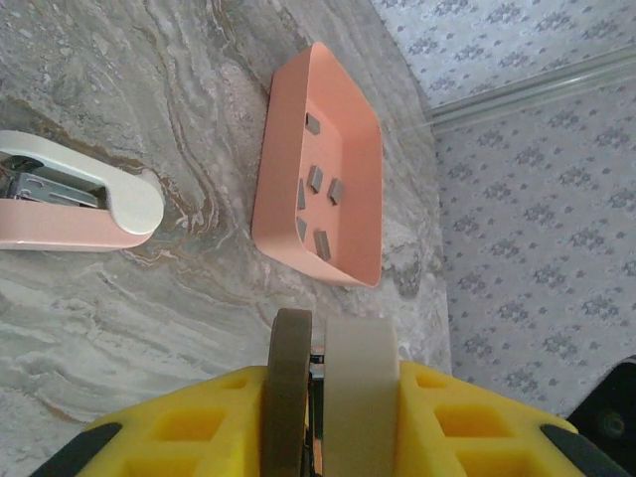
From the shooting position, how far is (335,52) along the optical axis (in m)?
0.438

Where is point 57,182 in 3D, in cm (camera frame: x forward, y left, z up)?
(15.2, 10.5, 2.2)

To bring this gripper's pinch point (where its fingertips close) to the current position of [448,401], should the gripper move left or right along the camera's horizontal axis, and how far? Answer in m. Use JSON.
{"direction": "right", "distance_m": 0.021}

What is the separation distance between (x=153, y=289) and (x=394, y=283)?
1.090 ft

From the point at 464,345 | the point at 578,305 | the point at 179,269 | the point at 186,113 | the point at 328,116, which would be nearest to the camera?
the point at 179,269

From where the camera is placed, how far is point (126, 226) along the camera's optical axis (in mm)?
167

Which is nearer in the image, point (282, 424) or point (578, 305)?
point (282, 424)

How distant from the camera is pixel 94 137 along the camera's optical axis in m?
0.188

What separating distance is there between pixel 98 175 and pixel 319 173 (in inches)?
8.57

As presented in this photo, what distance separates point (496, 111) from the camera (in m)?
0.778

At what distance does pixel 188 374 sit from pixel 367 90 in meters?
0.417

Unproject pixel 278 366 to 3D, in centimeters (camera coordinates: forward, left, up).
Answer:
(7.7, 0.9, -2.5)

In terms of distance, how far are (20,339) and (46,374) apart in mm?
18

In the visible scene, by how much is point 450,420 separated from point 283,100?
271mm

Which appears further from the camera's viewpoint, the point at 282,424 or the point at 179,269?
the point at 179,269

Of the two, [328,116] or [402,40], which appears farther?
[402,40]

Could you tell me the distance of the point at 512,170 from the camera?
29.16 inches

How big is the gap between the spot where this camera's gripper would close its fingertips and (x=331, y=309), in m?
0.260

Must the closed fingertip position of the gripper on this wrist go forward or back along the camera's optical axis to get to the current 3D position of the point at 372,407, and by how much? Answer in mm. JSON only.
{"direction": "back", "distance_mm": 17}

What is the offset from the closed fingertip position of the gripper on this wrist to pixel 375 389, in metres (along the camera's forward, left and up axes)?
(-0.017, -0.009, 0.006)

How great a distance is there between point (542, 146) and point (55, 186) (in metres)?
0.783

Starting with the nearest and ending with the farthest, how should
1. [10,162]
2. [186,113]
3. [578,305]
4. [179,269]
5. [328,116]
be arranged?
[10,162] → [179,269] → [186,113] → [328,116] → [578,305]

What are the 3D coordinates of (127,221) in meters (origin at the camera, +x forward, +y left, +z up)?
(0.168, 0.085, 0.008)

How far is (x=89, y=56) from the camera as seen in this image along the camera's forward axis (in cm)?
19.1

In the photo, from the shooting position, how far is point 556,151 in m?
0.706

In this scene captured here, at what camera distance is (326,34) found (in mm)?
426

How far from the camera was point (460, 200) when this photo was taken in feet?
2.558
